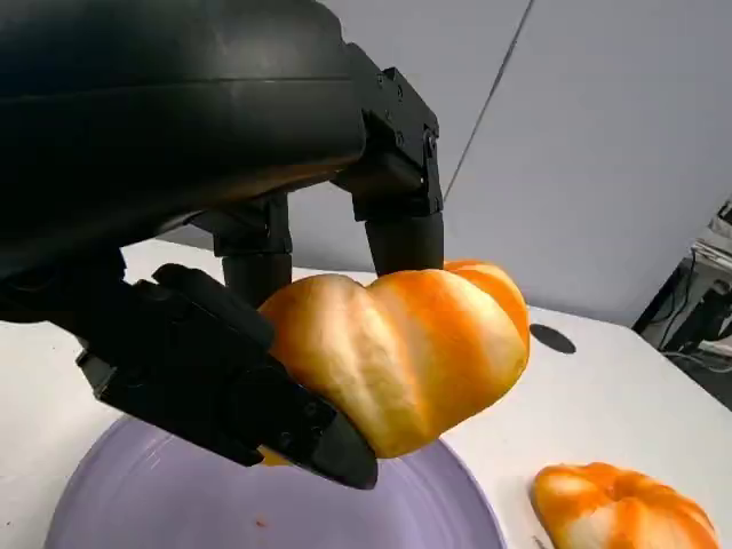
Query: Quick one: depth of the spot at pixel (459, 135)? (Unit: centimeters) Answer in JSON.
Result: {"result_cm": 39.6}
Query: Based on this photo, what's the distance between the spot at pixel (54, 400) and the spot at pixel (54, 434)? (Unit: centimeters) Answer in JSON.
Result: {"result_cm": 2.2}
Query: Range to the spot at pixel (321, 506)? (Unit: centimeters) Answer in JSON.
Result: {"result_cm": 21.1}
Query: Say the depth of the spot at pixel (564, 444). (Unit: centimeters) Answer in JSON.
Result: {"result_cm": 30.8}
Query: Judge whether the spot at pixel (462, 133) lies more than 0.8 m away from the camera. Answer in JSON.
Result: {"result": false}
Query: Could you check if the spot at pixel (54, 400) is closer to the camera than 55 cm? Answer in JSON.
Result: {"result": true}
